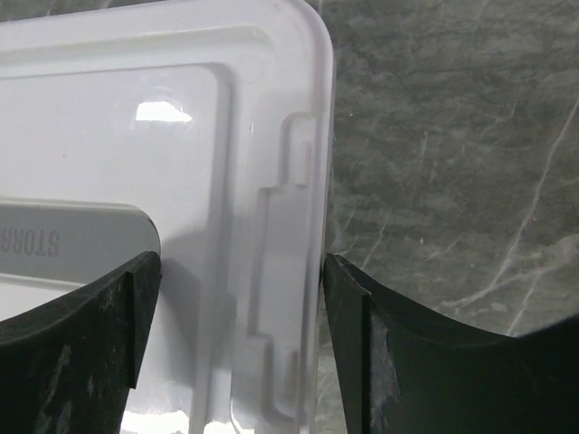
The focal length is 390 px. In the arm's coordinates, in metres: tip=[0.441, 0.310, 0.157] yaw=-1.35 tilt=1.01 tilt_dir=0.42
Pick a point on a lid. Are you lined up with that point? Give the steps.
Lid: at (149, 108)
Spot straight below the gripper: (241, 264)
Error right in the image ≈ -0.033 m
Error up in the image ≈ 0.061 m
Image right, in the arm's axes = (cos(yaw), sin(yaw)) = (cos(-1.35), sin(-1.35)) = (0.219, -0.976)
Image up, in the arm's axes = (-sin(yaw), cos(yaw)) = (0.976, 0.219)
Move = error right × image right + error up × image up = -0.033 × (0.219, -0.976) + 0.061 × (0.976, 0.219) = (0.052, 0.046) m
Goal = tip + move = (0.441, 0.310) + (0.052, 0.046) = (0.493, 0.356) m
Length of the move = √(0.052² + 0.046²) = 0.069 m
Lined up (within 0.02 m)? 0.069 ≥ 0.02, so no
